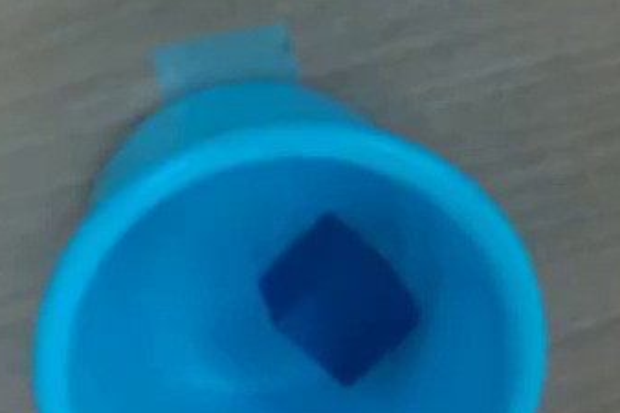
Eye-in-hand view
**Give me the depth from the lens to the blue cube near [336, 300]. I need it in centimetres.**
about 26.6 centimetres

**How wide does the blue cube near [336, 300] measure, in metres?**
about 0.036 metres

